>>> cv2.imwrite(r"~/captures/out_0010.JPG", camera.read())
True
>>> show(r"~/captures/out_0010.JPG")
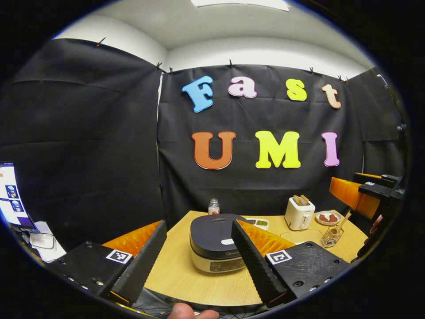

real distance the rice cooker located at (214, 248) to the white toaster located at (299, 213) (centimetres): 51.6
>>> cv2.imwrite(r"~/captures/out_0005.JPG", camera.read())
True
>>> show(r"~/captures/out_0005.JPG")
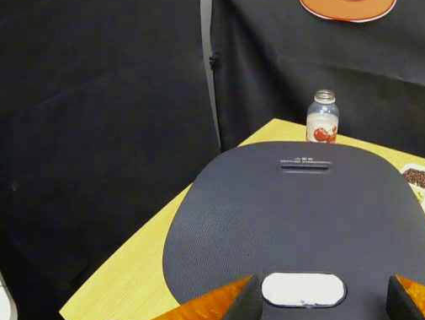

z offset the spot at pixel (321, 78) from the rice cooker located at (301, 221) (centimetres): 46.3
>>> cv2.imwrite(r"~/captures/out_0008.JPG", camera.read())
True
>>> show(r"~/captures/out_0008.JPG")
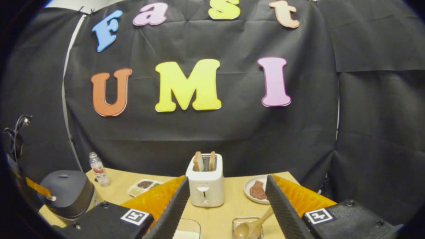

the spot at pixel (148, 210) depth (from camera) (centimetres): 7.9
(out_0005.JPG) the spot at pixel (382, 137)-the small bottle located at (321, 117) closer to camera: small bottle located at (321, 117)
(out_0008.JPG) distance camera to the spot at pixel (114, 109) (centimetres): 79.8
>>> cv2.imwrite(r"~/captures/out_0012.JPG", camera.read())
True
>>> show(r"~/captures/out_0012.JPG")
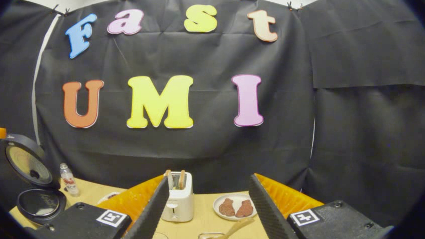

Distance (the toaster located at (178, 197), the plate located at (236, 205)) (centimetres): 28.2
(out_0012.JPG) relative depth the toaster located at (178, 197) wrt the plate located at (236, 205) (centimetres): -13.1
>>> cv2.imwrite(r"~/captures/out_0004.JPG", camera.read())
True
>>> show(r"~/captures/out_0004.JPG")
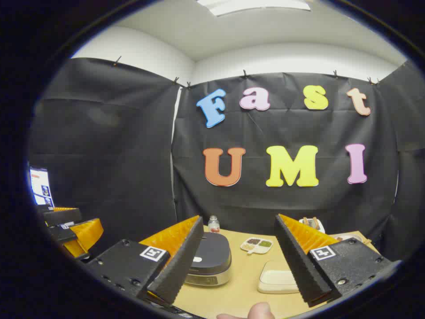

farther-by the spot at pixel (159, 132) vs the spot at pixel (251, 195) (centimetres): 14.2
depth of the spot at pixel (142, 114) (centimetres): 100.2
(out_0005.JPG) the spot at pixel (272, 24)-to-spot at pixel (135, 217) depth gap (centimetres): 22.6
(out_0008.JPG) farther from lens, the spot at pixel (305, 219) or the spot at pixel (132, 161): spot at pixel (132, 161)
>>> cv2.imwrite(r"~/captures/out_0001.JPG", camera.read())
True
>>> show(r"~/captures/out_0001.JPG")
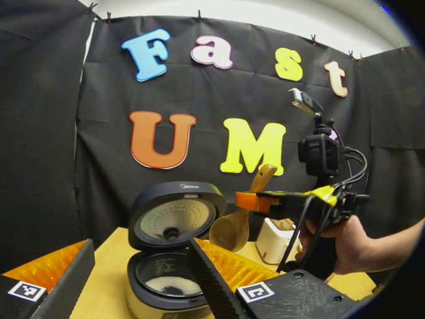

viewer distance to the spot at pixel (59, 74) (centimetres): 61.1
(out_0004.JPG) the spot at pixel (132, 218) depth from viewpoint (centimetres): 91.1
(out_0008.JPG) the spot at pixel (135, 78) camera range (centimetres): 78.8
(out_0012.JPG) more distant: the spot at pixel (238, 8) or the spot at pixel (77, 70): spot at pixel (238, 8)
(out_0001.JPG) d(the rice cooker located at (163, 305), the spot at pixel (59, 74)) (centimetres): 99.2
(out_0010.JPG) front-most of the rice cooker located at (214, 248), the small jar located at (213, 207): rice cooker
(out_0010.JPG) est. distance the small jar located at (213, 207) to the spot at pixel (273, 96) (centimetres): 96.6
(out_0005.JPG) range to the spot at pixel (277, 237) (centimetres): 19.0
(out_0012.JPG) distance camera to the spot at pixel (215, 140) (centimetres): 85.2
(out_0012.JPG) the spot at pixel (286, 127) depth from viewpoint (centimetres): 89.8
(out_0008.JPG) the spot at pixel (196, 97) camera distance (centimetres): 81.8
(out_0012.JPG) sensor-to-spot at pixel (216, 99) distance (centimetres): 86.2
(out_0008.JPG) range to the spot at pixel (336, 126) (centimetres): 75.5
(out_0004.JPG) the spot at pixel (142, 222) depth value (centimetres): 93.7
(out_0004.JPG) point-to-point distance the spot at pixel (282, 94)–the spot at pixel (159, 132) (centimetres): 102.8
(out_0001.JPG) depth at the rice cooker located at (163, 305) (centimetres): 26.5
